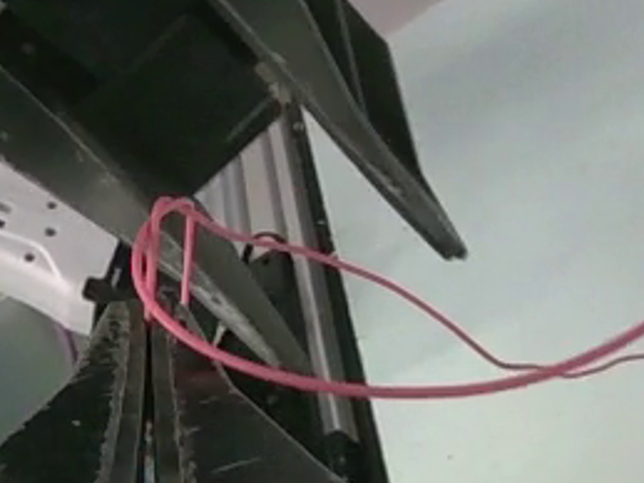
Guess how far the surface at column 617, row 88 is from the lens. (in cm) That's 60.0 centimeters.
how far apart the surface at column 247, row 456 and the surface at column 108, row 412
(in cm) Roughly 1.8 centimeters in a straight line.
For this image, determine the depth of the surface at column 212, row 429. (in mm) Depth: 93 millimeters.
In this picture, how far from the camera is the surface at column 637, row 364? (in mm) Its depth is about 494 millimeters.
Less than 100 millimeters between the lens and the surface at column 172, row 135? No
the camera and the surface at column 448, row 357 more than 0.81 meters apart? No
